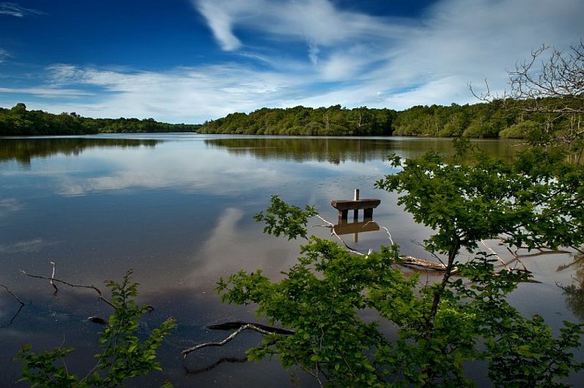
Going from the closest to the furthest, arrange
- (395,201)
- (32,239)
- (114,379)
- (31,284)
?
1. (114,379)
2. (31,284)
3. (32,239)
4. (395,201)

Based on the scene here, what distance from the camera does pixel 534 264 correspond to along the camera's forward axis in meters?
10.6

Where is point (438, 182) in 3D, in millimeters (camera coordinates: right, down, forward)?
(1742, -133, 4111)

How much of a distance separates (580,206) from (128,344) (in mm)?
5107

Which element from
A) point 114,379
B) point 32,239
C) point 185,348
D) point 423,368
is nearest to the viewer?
point 114,379

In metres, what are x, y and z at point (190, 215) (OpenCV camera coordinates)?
(-4.67, 0.99, 15.93)

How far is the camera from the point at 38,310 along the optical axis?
7913 mm

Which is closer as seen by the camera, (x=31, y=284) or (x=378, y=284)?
(x=378, y=284)

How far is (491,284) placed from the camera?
3.86 m

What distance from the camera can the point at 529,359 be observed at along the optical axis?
5897 mm

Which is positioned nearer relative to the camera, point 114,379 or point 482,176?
point 114,379

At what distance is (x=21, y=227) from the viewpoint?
45.4 ft

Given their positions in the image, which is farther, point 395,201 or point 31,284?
point 395,201

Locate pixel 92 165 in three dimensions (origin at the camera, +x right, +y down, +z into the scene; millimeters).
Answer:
(-19481, -2769, 33836)

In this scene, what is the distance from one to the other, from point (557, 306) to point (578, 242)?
5947 millimetres

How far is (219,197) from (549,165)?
56.5ft

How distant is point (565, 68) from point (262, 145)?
6419 cm

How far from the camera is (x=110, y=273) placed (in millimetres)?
9826

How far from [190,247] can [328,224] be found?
5.63 metres

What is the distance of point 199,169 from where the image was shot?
3217 centimetres

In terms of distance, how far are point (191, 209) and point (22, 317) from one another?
9.71m

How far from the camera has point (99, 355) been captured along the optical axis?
3.48 m

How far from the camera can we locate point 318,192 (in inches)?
848
